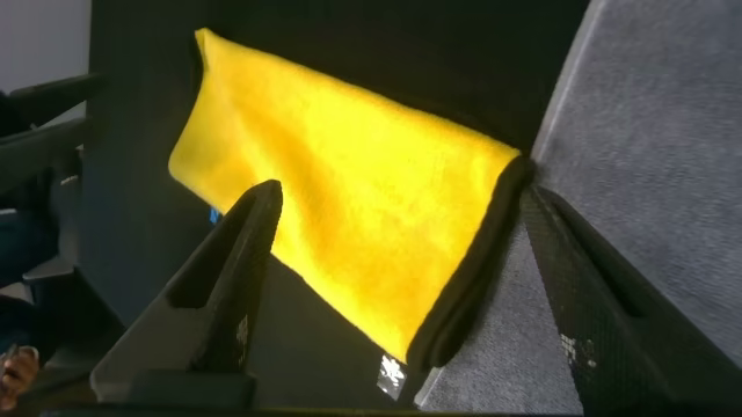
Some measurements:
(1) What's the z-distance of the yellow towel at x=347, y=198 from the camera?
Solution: 24.6 cm
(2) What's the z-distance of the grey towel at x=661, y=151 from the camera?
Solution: 15.7 cm
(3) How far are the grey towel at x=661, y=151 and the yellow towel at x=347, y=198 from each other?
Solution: 16.5 cm
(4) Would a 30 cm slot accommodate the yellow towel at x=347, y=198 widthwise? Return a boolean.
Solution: True
